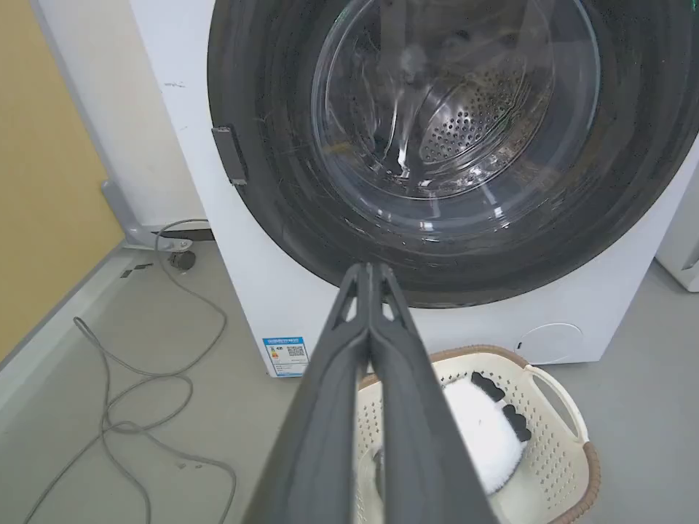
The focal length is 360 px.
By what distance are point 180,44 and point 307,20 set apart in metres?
0.127

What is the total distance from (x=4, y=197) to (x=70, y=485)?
578 millimetres

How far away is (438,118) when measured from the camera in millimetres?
416

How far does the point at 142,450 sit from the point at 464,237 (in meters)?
0.651

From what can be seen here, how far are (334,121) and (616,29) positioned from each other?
0.291 metres

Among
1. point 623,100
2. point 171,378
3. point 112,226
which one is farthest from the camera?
point 112,226

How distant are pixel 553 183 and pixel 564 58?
13.6 centimetres

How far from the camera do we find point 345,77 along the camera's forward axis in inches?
14.96

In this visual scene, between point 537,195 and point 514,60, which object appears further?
point 537,195

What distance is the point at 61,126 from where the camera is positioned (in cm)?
86.1

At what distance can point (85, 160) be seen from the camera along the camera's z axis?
0.933 metres

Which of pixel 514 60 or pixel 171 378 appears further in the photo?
pixel 171 378

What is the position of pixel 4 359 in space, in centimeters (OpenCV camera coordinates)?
(-71.2, 20.1, 75.2)

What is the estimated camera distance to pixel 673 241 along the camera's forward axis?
2.482 feet

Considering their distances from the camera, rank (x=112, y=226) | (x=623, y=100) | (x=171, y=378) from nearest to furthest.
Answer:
1. (x=623, y=100)
2. (x=171, y=378)
3. (x=112, y=226)

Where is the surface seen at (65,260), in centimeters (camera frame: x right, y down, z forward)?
(-68.6, -0.4, 88.9)

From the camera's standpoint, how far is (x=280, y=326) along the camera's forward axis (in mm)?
588

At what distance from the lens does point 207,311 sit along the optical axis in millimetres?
901

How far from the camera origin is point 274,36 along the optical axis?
32.4 cm

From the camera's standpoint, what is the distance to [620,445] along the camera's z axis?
52.6 cm

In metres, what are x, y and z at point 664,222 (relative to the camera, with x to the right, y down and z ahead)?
(0.416, -0.052, 0.427)

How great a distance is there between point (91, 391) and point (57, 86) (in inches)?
27.74

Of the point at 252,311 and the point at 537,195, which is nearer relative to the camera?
the point at 537,195
